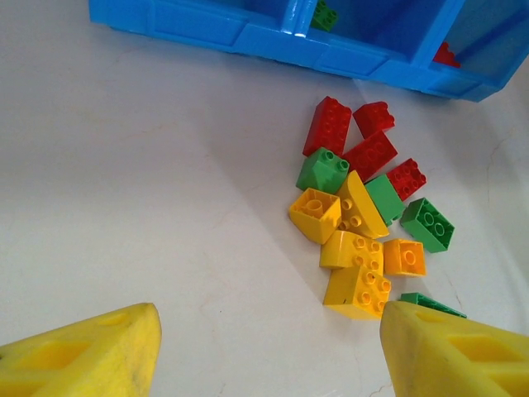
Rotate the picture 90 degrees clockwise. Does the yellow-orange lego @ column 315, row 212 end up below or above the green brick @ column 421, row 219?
above
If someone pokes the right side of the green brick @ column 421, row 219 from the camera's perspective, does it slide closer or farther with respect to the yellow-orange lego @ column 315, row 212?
closer
